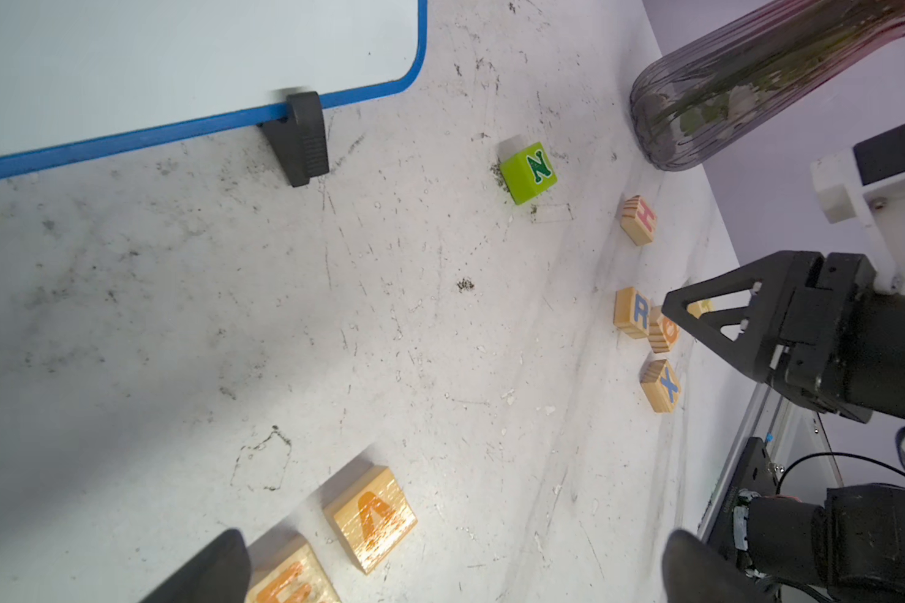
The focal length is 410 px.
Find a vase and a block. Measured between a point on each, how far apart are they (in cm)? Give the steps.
Vase: pixel (734, 76), depth ≈ 35.1 cm
Block: pixel (370, 515), depth ≈ 17.9 cm
Gap in the image plane ≈ 38.6 cm
Depth gap = 35.1 - 17.9 = 17.2 cm
Total distance = √(gap in the image plane² + depth gap²) = √(38.6² + 17.2²) = 42.3 cm
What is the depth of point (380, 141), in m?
0.229
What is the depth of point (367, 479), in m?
0.185
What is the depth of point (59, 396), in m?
0.137
